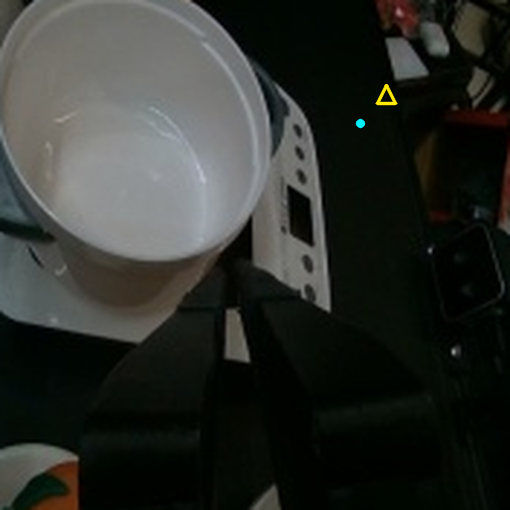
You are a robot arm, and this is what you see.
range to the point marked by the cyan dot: 38.2 cm
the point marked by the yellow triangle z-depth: 40.9 cm
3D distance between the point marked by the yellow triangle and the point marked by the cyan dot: 4.8 cm
